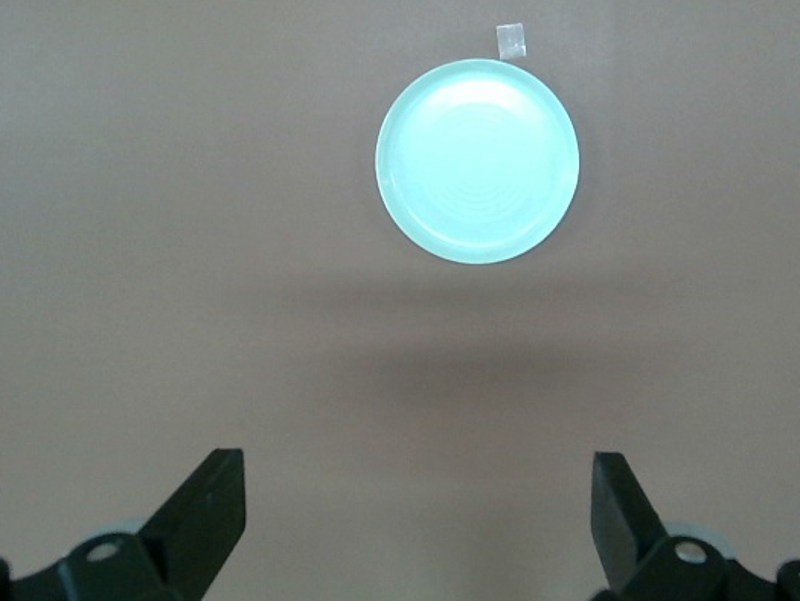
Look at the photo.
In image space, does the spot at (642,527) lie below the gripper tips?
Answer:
yes
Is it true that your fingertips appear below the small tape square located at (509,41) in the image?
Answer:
yes
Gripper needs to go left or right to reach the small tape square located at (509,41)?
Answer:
right
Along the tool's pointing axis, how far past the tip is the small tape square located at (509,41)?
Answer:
0.385 metres
